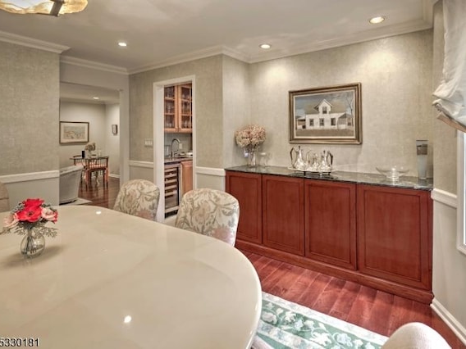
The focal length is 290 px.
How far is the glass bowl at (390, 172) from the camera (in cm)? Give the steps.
Endpoints: (377, 170), (409, 169)
Physical size ≈ 30.8 cm
Size in the image = √((409 - 377)² + (170 - 169)²) = 32 px
Distance from the camera = focal length × physical size / size in the image = 290 × 30.8 / 32 = 279.1 cm
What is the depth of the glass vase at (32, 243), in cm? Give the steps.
Endpoints: (31, 228), (31, 257)
Physical size ≈ 13.8 cm
Size in the image = 257 - 228 = 29 px
Distance from the camera = focal length × physical size / size in the image = 290 × 13.8 / 29 = 138.0 cm
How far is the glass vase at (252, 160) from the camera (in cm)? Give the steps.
Endpoints: (251, 151), (252, 167)
Physical size ≈ 21.4 cm
Size in the image = √((252 - 251)² + (167 - 151)²) = 16 px
Distance from the camera = focal length × physical size / size in the image = 290 × 21.4 / 16 = 387.9 cm
